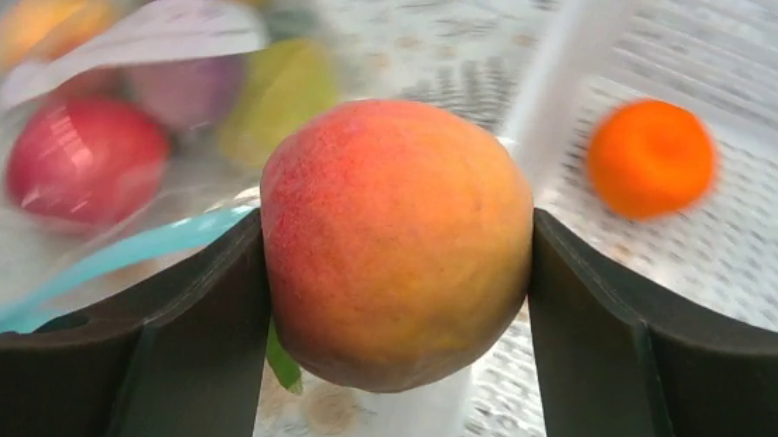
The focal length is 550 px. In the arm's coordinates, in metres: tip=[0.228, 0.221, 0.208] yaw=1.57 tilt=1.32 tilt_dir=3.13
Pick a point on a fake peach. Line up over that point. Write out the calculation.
Fake peach: pixel (395, 239)
Spot straight below the gripper: (404, 223)
Gap right in the image ~ -0.003 m
Gap up in the image ~ -0.016 m
Image right, in the arm's axes = (cos(yaw), sin(yaw)) = (cos(1.57), sin(1.57)) = (0.001, 1.000)
Image up, in the arm's axes = (-sin(yaw), cos(yaw)) = (-1.000, 0.001)
Move = gap right * image right + gap up * image up = -0.003 * (0.001, 1.000) + (-0.016) * (-1.000, 0.001) = (0.016, -0.003) m
New position = tip + move = (0.228, 0.221) + (0.016, -0.003) = (0.244, 0.218) m
Distance to move = sqrt(0.016**2 + (-0.003)**2) = 0.016 m
Lined up to begin with (within 0.02 m)? 0.016 < 0.02, so yes
